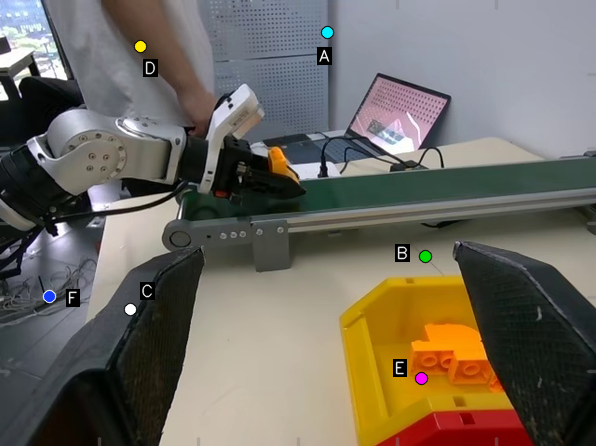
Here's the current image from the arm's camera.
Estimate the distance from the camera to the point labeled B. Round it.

18 inches.

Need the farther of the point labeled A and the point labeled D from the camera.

The point labeled A.

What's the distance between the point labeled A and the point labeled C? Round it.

63 inches.

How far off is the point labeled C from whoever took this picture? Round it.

3 inches.

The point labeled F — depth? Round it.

58 inches.

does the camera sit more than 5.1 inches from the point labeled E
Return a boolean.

True

